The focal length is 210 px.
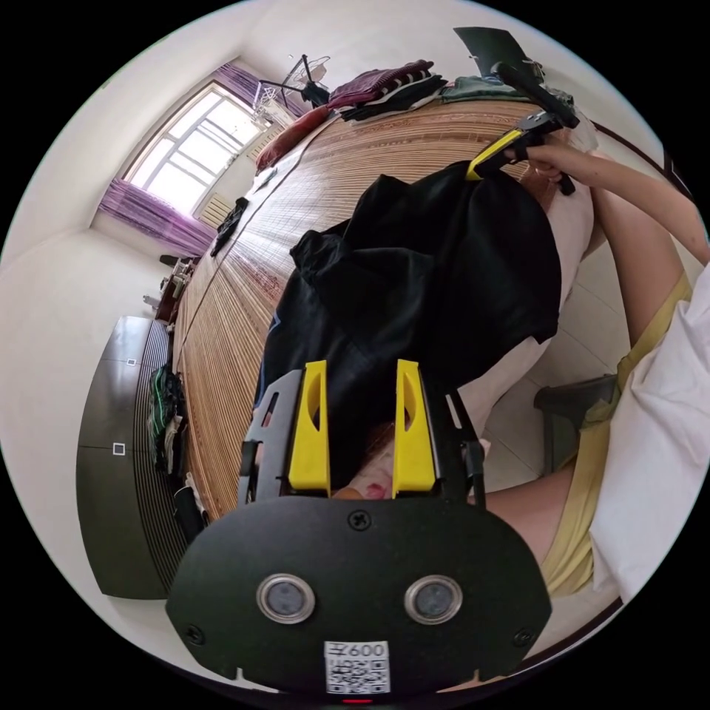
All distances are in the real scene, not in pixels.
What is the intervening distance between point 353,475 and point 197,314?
1.110 meters

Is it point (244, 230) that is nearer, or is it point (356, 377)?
point (356, 377)

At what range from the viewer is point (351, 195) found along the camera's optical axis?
1.396ft

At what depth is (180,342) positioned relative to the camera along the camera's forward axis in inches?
42.29

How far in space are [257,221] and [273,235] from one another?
307 millimetres

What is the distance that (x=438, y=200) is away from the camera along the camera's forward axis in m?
0.244

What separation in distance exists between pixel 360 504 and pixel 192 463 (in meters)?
0.902

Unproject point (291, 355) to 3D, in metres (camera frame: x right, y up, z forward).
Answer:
(-0.101, 0.008, 0.302)

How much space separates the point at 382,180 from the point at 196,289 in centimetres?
148.4

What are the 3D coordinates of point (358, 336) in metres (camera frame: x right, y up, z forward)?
(-0.001, 0.029, 0.248)

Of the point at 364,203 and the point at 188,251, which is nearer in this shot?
the point at 364,203

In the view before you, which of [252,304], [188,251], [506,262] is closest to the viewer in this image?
[506,262]

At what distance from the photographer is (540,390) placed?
1.913 ft

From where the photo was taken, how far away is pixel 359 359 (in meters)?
0.237

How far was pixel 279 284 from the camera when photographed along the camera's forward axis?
47.5 cm

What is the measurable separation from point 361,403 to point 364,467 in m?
0.099

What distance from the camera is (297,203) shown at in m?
0.574

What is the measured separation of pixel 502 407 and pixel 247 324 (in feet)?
2.918

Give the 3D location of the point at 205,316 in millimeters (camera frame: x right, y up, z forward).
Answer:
(-701, 199, 786)

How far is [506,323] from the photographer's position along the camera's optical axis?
6.80 inches

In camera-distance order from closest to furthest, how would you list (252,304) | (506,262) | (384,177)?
1. (506,262)
2. (384,177)
3. (252,304)

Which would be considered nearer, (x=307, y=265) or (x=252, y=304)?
(x=307, y=265)

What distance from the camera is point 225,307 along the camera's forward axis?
2.170 feet
